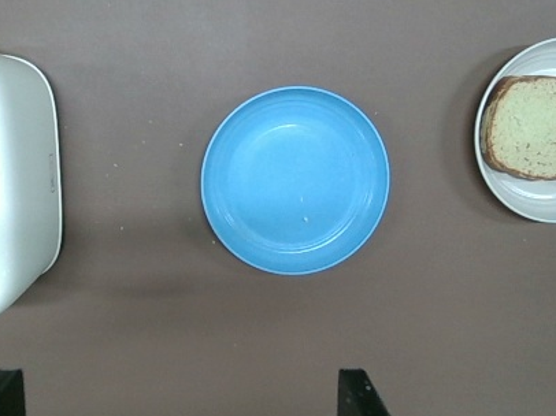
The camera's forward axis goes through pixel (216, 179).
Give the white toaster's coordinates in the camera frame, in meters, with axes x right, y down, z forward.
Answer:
(-0.159, -0.015, 0.437)
